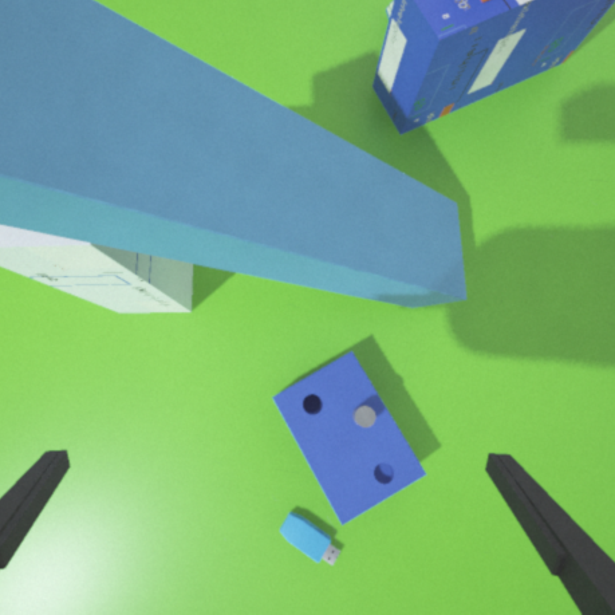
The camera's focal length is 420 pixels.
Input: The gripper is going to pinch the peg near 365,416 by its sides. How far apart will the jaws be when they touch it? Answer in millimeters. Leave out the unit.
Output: 10
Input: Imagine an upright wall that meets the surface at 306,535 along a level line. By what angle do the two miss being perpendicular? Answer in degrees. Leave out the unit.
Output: 1
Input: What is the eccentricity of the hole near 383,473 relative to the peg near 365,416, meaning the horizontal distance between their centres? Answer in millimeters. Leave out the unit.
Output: 29
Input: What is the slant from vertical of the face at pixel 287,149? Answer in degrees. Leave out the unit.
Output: 46
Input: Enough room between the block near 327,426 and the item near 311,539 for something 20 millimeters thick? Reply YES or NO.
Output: NO
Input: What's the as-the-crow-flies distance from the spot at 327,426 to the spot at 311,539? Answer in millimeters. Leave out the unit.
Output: 59
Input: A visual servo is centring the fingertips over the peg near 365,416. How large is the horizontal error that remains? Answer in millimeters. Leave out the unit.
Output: 38
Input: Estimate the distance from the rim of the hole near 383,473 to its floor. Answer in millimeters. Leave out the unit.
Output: 6
